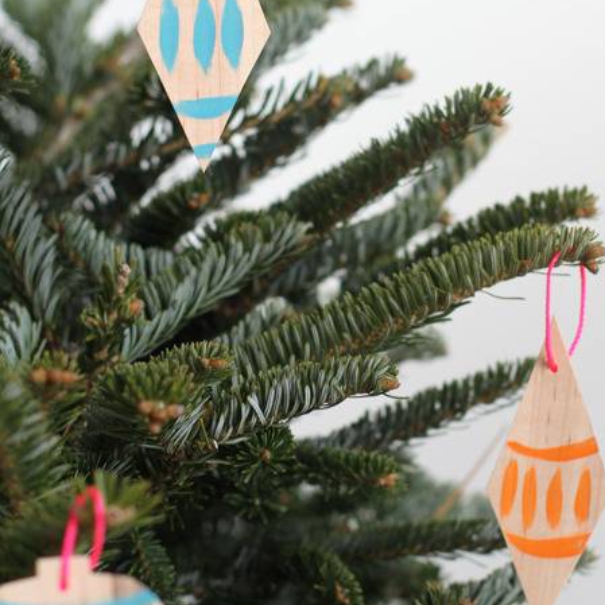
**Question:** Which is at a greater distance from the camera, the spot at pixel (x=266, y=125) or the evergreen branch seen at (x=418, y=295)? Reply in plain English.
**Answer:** In terms of distance to the camera, between the spot at pixel (x=266, y=125) and the evergreen branch seen at (x=418, y=295) the larger belongs to the spot at pixel (x=266, y=125).

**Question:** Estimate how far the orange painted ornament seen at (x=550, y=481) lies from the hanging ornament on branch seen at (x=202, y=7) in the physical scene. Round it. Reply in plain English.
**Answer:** The hanging ornament on branch seen at (x=202, y=7) and the orange painted ornament seen at (x=550, y=481) are 8 inches apart.

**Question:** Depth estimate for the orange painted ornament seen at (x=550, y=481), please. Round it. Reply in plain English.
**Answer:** The z-distance from the camera to the orange painted ornament seen at (x=550, y=481) is 25 inches.

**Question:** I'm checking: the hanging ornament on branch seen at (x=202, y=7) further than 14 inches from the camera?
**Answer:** Yes.

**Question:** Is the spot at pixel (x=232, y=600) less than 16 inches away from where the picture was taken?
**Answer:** No.

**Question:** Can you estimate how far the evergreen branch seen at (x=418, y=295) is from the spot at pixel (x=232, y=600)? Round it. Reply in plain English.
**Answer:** The spot at pixel (x=232, y=600) and the evergreen branch seen at (x=418, y=295) are 7 inches apart.

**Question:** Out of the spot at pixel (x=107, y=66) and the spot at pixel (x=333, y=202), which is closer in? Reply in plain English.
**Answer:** Of the spot at pixel (x=107, y=66) and the spot at pixel (x=333, y=202), nearest the camera position is the spot at pixel (x=333, y=202).

